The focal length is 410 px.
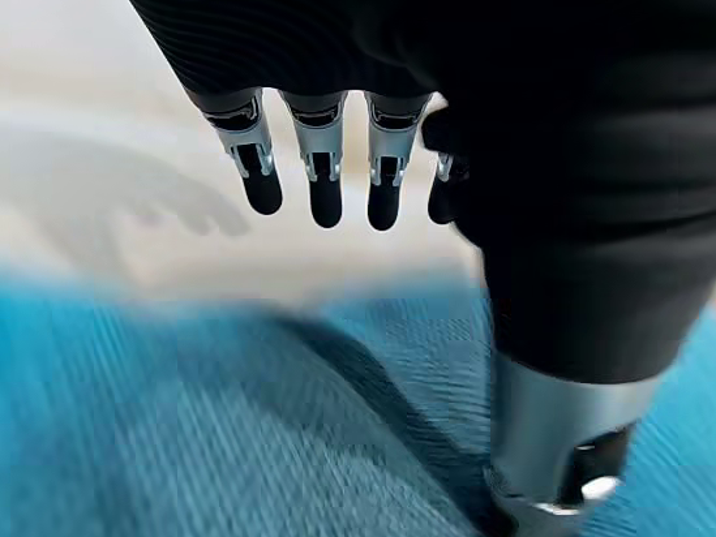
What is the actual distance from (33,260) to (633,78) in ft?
0.563

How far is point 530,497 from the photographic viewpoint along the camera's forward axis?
111 millimetres

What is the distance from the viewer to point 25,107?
156 mm

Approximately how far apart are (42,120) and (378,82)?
0.143 meters

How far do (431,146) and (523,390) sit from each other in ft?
0.165

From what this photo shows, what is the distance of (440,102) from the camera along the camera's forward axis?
0.263 metres

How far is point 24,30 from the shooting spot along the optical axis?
0.161m

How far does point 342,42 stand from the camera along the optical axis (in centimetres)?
7.4

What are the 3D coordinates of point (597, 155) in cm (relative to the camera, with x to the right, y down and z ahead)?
(3.0, -1.4, 5.2)

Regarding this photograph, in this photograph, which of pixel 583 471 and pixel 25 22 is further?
pixel 25 22

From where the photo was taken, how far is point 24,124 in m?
0.154

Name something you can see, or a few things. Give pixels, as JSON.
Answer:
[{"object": "cushion", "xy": [189, 460]}]

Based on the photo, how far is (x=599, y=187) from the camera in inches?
2.12

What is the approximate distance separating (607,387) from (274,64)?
8.5 centimetres

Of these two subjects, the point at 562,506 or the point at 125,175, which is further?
the point at 125,175

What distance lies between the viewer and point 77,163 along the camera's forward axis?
0.528 ft

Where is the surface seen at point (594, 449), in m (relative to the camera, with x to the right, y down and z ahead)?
(0.047, 0.036, 0.080)

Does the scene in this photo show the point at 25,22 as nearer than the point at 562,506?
No
